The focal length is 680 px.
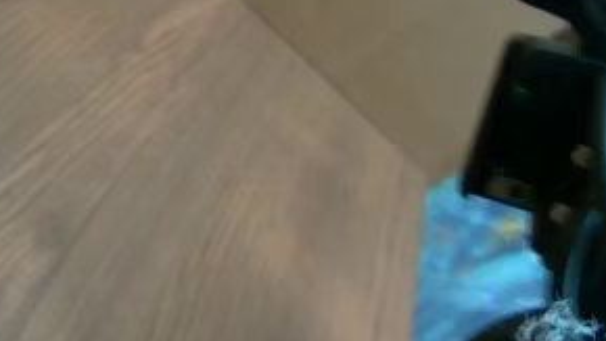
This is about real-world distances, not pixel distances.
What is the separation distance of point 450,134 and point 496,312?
337mm

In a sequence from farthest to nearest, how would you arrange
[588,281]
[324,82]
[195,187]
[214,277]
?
[324,82] > [195,187] > [214,277] > [588,281]

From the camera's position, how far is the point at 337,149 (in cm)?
87.2

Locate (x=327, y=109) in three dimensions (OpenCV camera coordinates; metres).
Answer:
(0.029, -0.082, 0.916)

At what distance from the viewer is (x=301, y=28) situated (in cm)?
92.2

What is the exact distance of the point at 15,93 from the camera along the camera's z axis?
541 millimetres

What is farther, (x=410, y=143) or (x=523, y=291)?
(x=523, y=291)

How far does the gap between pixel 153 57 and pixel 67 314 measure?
1.058 feet

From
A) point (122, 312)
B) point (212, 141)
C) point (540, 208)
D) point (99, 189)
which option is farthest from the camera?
point (212, 141)

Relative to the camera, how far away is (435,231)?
1.083m

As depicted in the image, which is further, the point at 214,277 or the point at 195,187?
the point at 195,187

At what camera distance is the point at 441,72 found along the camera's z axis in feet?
3.014

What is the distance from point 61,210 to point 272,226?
0.240m

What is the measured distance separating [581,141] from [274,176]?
20.26 inches

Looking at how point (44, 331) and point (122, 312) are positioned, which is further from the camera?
point (122, 312)

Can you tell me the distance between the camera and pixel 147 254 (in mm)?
554

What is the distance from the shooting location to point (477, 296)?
113.4 cm

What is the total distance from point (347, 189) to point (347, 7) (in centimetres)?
24.2

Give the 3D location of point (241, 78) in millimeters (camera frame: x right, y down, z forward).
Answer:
(-75, -110, 806)

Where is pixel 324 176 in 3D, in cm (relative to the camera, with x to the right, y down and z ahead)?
(2.3, 0.6, 81.6)

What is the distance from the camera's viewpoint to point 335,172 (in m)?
0.838

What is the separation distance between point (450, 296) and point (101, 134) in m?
0.729

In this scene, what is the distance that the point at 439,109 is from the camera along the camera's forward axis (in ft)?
3.116
